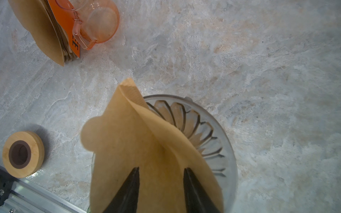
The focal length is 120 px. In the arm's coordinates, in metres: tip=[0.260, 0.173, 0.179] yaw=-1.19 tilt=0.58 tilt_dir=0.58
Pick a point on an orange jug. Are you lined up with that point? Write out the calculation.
Orange jug: at (100, 24)
Going straight down, the gripper lands at: (170, 138)
Error right in the image ≈ -0.169 m
Error up in the image ≈ 0.261 m
Image right, in the arm's axes = (cos(yaw), sin(yaw)) = (cos(-1.19), sin(-1.19)) = (0.372, -0.928)
Image up, in the arm's axes = (-sin(yaw), cos(yaw)) = (0.928, 0.372)
Move = error right * image right + error up * image up = -0.169 * (0.372, -0.928) + 0.261 * (0.928, 0.372) = (0.179, 0.254) m
Target = tip + move = (0.260, 0.173) + (0.179, 0.254) = (0.439, 0.427) m
Length of the move = sqrt(0.179^2 + 0.254^2) = 0.311 m
Lined up (within 0.02 m)? 0.311 >= 0.02, so no
